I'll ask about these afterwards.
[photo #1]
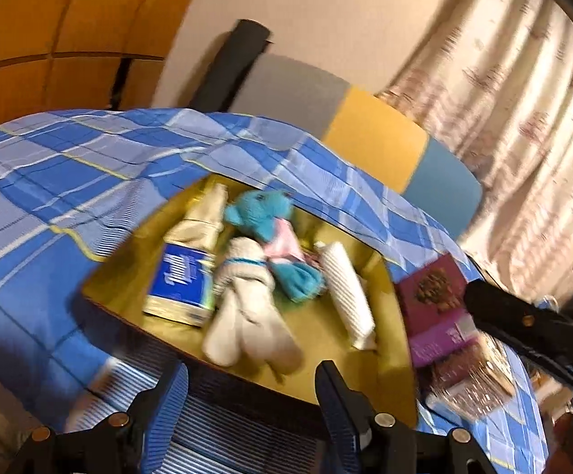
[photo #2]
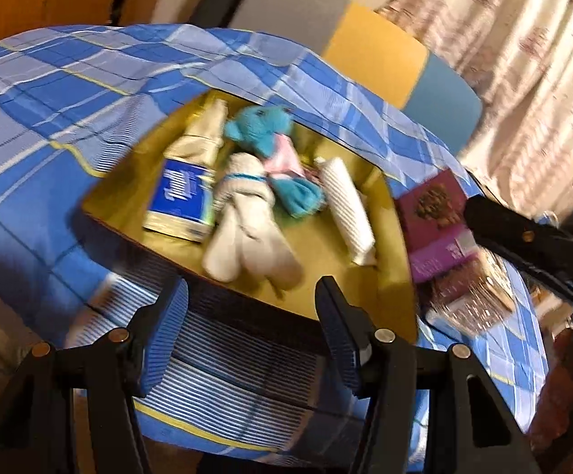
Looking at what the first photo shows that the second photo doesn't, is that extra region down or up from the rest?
Up.
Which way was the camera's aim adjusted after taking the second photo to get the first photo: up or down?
Up.
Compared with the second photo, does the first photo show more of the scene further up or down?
Up.
